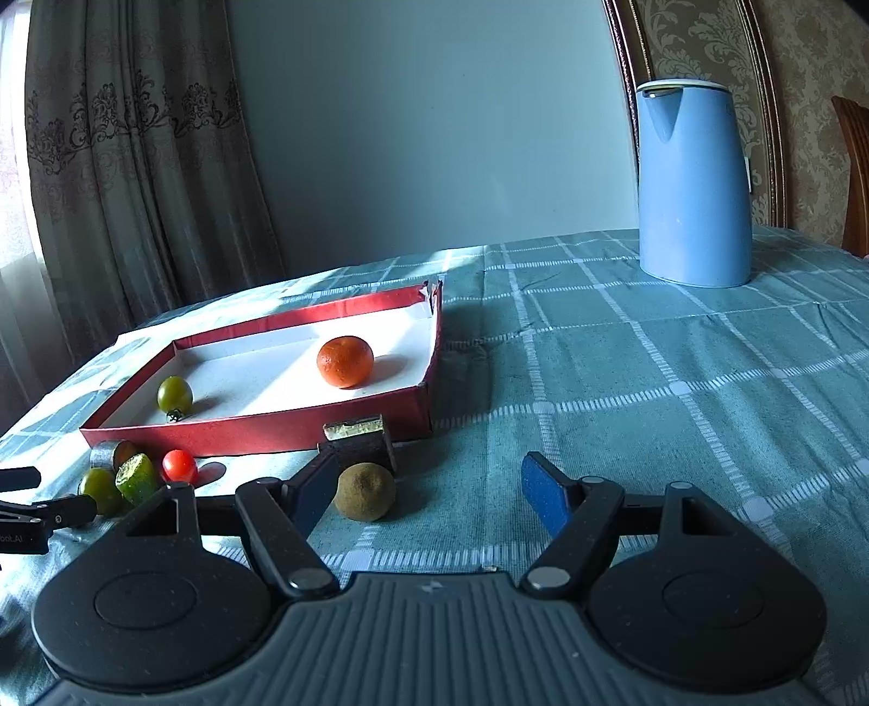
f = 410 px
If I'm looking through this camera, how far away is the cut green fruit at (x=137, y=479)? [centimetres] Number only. 20.5
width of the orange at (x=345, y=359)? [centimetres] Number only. 4.2
